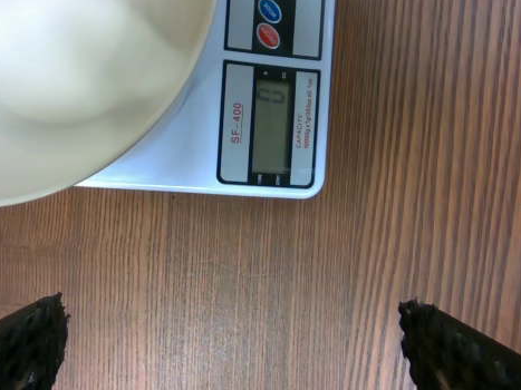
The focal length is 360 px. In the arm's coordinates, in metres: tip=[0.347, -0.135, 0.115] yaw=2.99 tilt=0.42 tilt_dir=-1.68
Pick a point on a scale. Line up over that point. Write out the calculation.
Scale: at (235, 140)
Going straight down, the gripper lands at: (245, 239)
Gap right in the picture ~ -0.005 m
Gap up in the picture ~ 0.058 m
Picture right, in the arm's axes = (cos(yaw), sin(yaw)) = (cos(2.99), sin(2.99)) = (-0.989, 0.151)
Picture up, in the arm's axes = (-sin(yaw), cos(yaw)) = (-0.151, -0.989)
Move = gap right * picture right + gap up * picture up = -0.005 * (-0.989, 0.151) + 0.058 * (-0.151, -0.989) = (-0.004, -0.058) m
New position = tip + move = (0.347, -0.135) + (-0.004, -0.058) = (0.343, -0.193) m
Length of the move = sqrt((-0.004)**2 + (-0.058)**2) = 0.058 m
Already lined up (within 0.02 m)? 0.058 >= 0.02, so no
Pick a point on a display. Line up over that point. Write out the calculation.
Display: at (272, 89)
Going straight down, the gripper lands at: (245, 239)
Gap right in the picture ~ 0.015 m
Gap up in the picture ~ 0.086 m
Picture right, in the arm's axes = (cos(yaw), sin(yaw)) = (cos(2.99), sin(2.99)) = (-0.989, 0.151)
Picture up, in the arm's axes = (-sin(yaw), cos(yaw)) = (-0.151, -0.989)
Move = gap right * picture right + gap up * picture up = 0.015 * (-0.989, 0.151) + 0.086 * (-0.151, -0.989) = (-0.028, -0.083) m
New position = tip + move = (0.347, -0.135) + (-0.028, -0.083) = (0.319, -0.218) m
Length of the move = sqrt((-0.028)**2 + (-0.083)**2) = 0.088 m
Already lined up (within 0.02 m)? 0.088 >= 0.02, so no
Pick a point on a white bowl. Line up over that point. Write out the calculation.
White bowl: at (37, 74)
Going straight down, the gripper lands at: (245, 239)
Gap right in the picture ~ -0.103 m
Gap up in the picture ~ 0.087 m
Picture right, in the arm's axes = (cos(yaw), sin(yaw)) = (cos(2.99), sin(2.99)) = (-0.989, 0.151)
Picture up, in the arm's axes = (-sin(yaw), cos(yaw)) = (-0.151, -0.989)
Move = gap right * picture right + gap up * picture up = -0.103 * (-0.989, 0.151) + 0.087 * (-0.151, -0.989) = (0.089, -0.102) m
New position = tip + move = (0.347, -0.135) + (0.089, -0.102) = (0.436, -0.237) m
Length of the move = sqrt(0.089**2 + (-0.102)**2) = 0.135 m
Already lined up (within 0.02 m)? 0.135 >= 0.02, so no
